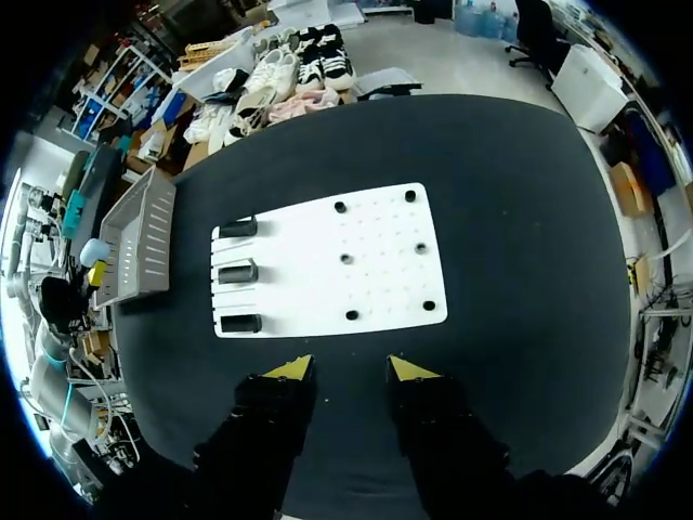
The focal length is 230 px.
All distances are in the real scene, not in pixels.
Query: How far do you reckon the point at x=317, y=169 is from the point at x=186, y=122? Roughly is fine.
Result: 182cm
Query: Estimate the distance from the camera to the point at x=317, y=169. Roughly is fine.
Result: 28cm
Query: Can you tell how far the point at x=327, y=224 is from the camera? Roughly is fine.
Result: 26cm
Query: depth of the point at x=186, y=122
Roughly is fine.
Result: 114cm
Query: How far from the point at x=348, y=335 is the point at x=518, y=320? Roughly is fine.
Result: 20cm
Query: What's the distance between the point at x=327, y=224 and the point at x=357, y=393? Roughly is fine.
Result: 20cm
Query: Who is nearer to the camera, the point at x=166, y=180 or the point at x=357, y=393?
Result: The point at x=357, y=393
